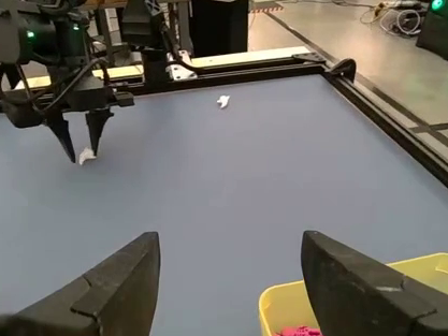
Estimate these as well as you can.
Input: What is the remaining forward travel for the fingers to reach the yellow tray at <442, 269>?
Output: 168 millimetres
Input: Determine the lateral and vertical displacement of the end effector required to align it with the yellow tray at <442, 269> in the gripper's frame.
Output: 205 millimetres to the right / 118 millimetres down
